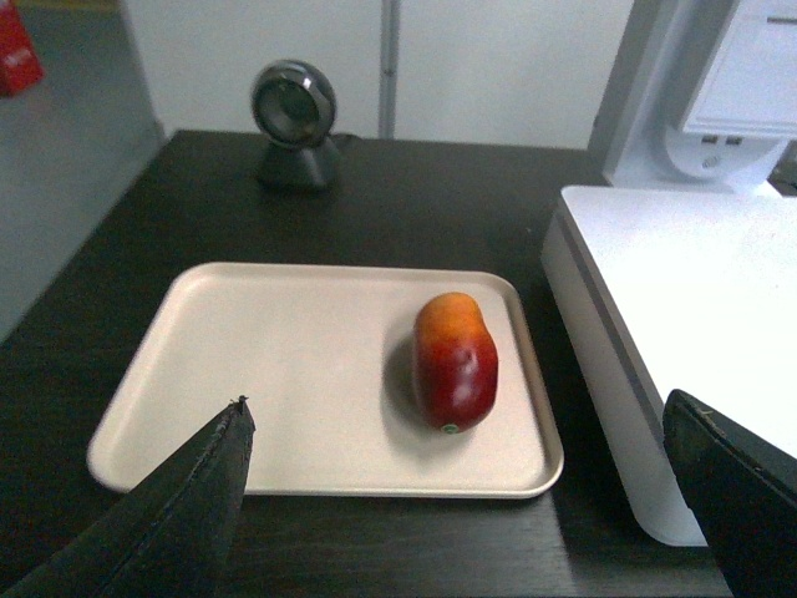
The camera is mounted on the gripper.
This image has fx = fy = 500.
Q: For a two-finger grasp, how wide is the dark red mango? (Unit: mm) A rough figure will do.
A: Approx. 56 mm.
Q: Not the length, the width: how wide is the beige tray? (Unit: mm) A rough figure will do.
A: Approx. 299 mm.
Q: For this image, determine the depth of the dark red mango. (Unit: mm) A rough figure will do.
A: Approx. 319 mm.
